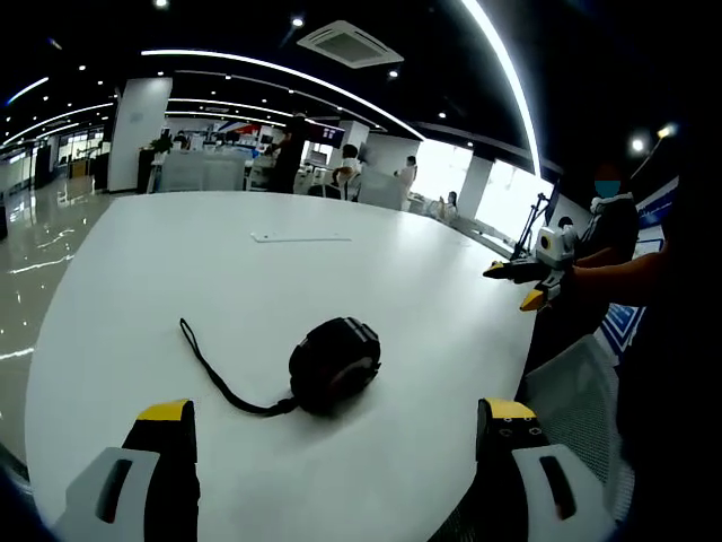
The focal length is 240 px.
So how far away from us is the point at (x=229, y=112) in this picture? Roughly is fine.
181 inches
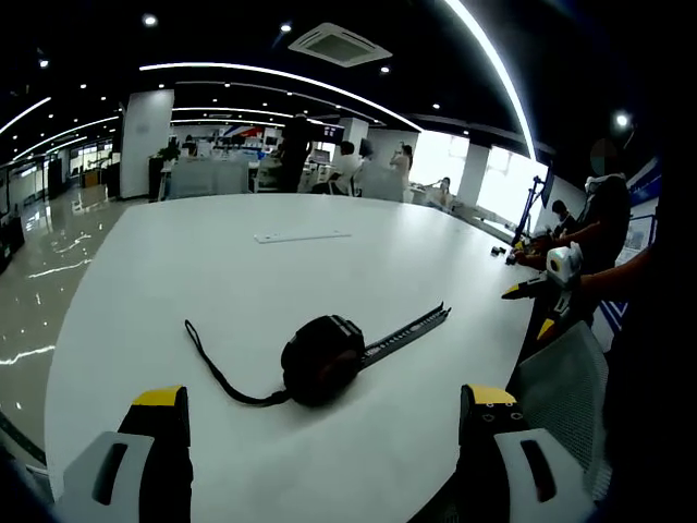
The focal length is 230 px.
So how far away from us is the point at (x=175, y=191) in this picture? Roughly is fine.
42 inches
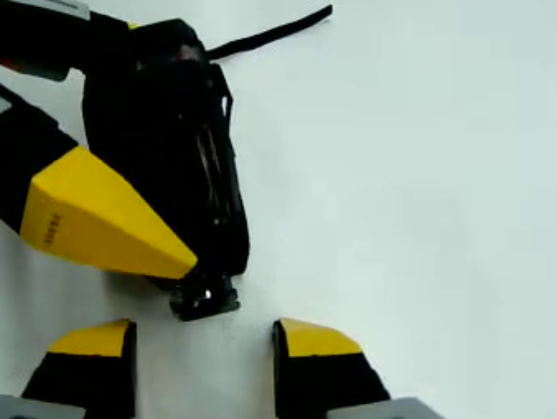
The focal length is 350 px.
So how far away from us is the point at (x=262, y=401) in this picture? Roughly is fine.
5 inches
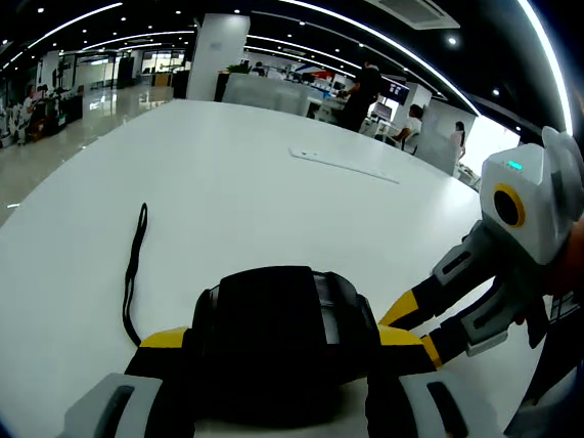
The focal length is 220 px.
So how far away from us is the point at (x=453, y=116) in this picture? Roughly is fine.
171 inches
